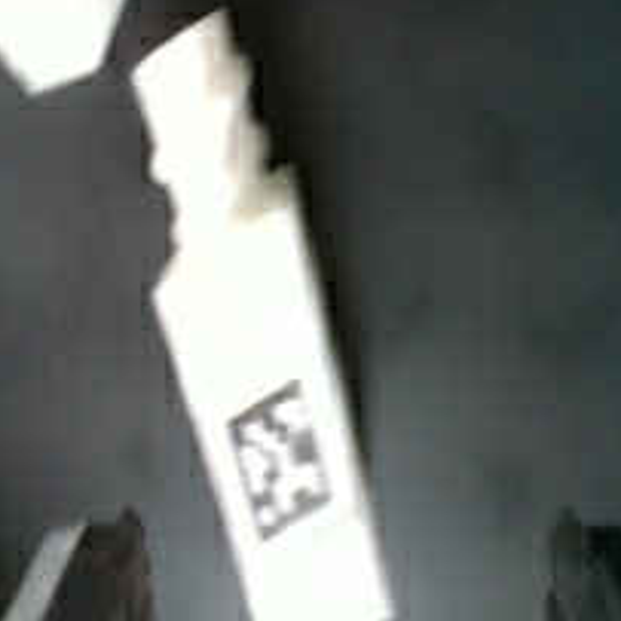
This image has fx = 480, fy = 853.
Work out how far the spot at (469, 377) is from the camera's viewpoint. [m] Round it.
0.14m.
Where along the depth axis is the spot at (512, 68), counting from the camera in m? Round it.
0.12m.
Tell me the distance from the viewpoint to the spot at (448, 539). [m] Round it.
0.15m.
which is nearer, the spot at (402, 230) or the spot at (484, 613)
The spot at (402, 230).
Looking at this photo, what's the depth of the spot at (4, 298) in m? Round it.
0.13m.
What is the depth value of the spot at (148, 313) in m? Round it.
0.13m.
